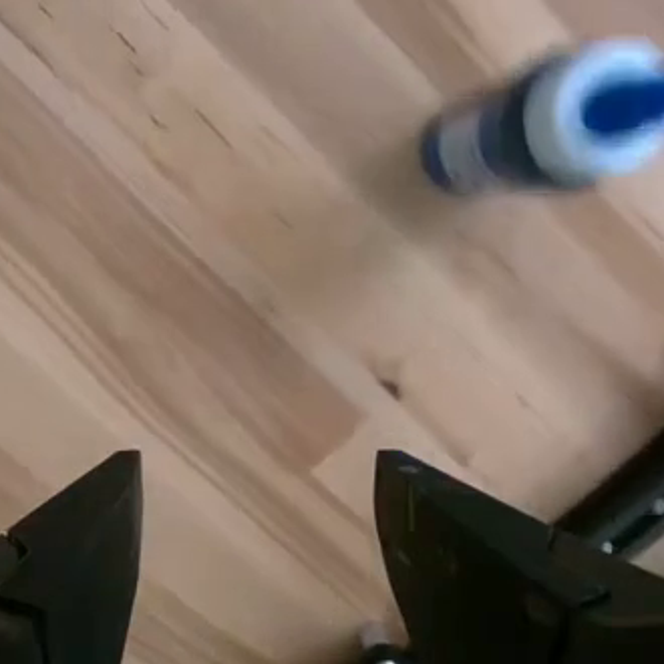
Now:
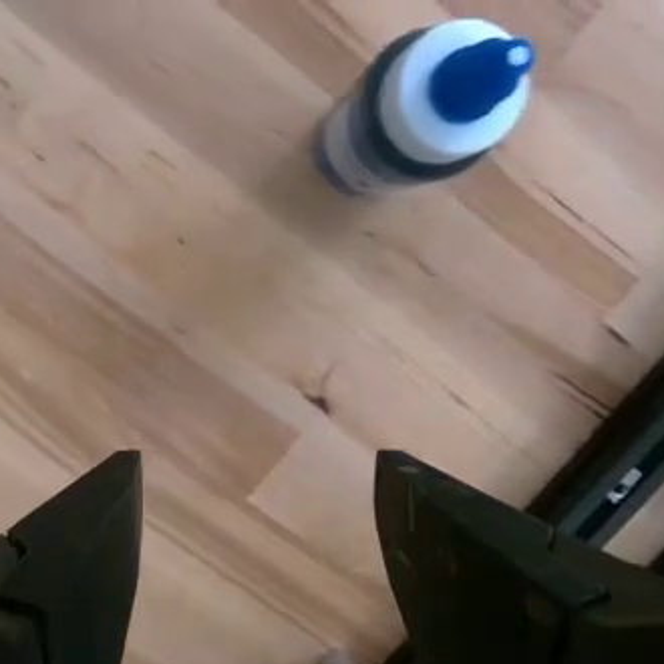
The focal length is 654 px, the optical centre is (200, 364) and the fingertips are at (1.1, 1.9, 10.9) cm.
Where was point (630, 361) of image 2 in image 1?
out of view
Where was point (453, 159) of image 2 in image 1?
[583, 176]
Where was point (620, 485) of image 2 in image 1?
out of view
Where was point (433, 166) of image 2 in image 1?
[560, 179]
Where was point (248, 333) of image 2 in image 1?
[333, 314]
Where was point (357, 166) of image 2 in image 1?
[479, 169]
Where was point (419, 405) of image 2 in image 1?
[486, 401]
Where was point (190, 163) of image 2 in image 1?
[300, 145]
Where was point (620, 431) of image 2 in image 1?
out of view
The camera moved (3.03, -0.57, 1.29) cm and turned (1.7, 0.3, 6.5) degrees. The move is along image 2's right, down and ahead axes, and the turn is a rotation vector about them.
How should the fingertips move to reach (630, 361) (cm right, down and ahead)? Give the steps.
Same point in image 1: out of view, so can't triangulate
Estimated depth: about 23.5 cm
Right of the camera = (x - centre x) * depth / focal length = (630 - 200) * 23.5 / 654 = 15.5 cm
Down from the camera = (y - centre y) * depth / focal length = (361 - 364) * 23.5 / 654 = -0.1 cm
From the fingertips = (right, down, depth) - fingertips = (15.5, -0.1, 23.5) - (1.1, 1.9, 10.9) = (14.4, -2.0, 12.6) cm
If I closed now, would that point be between the fingertips? no
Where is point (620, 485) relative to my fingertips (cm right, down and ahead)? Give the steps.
Same point in image 1: out of view, so can't triangulate
Estimated depth: about 23.0 cm
Right of the camera = (x - centre x) * depth / focal length = (620 - 200) * 23.0 / 654 = 14.8 cm
Down from the camera = (y - centre y) * depth / focal length = (485 - 364) * 23.0 / 654 = 4.3 cm
From the fingertips = (right, down, depth) - fingertips = (14.8, 4.3, 23.0) - (1.1, 1.9, 10.9) = (13.7, 2.4, 12.1) cm
If I closed now, would that point be between the fingertips? no
